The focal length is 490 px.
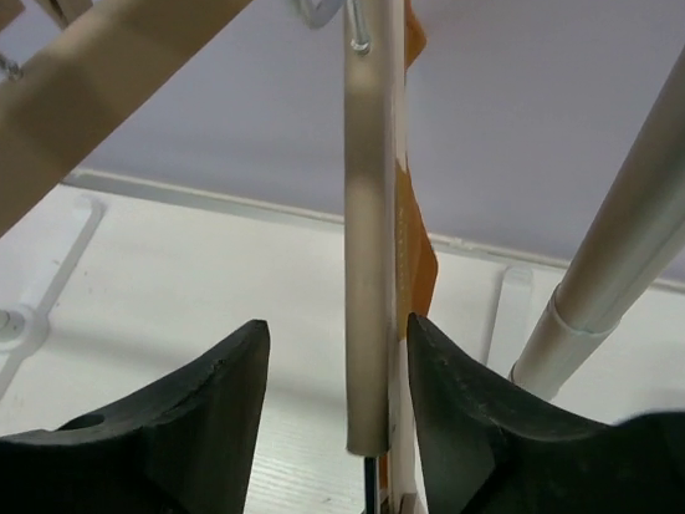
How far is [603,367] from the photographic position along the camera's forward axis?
476 millimetres

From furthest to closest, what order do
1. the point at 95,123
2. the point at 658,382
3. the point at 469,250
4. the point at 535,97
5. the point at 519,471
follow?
the point at 469,250, the point at 658,382, the point at 535,97, the point at 95,123, the point at 519,471

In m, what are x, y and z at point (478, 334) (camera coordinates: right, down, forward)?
(0.142, 0.081, 0.510)

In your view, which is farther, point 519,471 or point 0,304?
point 0,304

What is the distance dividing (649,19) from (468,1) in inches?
4.37

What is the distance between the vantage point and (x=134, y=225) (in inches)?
25.08

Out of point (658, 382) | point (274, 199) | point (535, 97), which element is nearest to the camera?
point (535, 97)

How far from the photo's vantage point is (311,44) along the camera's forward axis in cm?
39.4

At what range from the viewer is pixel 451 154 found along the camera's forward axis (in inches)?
17.99

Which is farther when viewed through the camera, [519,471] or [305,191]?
[305,191]

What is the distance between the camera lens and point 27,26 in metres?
0.460

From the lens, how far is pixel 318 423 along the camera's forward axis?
486mm

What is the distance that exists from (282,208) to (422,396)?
526 millimetres

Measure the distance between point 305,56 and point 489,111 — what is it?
158mm

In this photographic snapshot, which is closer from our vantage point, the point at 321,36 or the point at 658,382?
the point at 321,36

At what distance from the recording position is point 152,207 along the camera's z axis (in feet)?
2.128

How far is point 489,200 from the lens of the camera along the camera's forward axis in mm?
501

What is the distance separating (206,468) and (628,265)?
0.098m

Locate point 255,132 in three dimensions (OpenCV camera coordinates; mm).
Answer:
(-91, -131, 521)

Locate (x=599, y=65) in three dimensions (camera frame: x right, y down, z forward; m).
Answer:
(0.176, -0.131, 0.331)

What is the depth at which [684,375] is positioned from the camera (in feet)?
1.519

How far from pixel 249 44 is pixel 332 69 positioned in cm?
7.3

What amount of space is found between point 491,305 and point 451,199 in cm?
12.1
